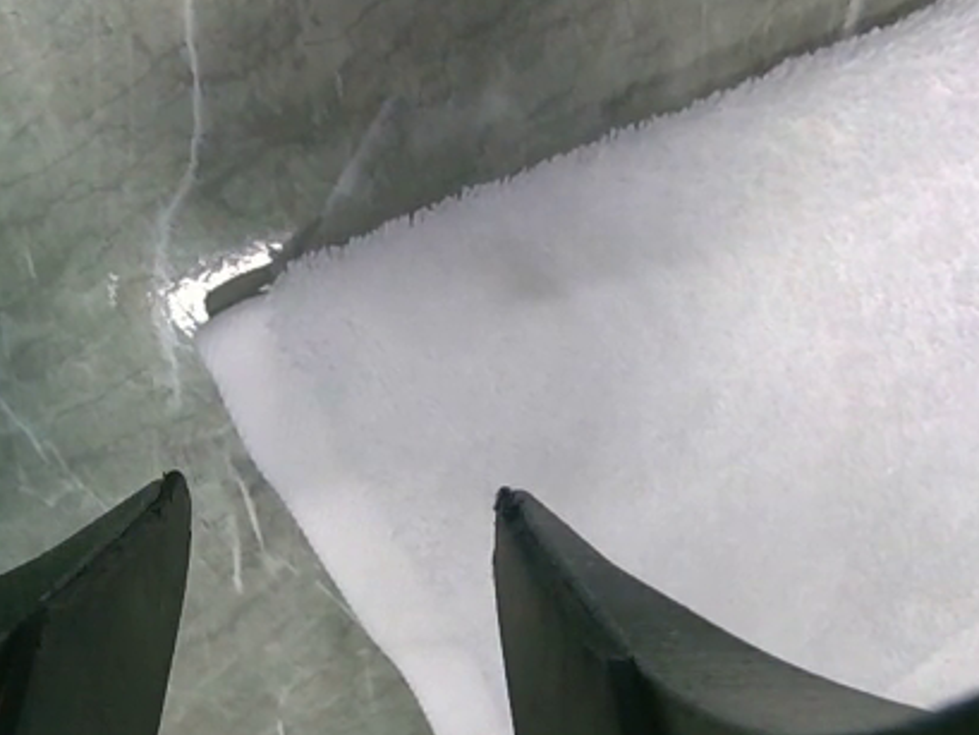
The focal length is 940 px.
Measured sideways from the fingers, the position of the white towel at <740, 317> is 8.2 cm right.
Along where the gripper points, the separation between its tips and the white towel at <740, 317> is 5.8 cm.
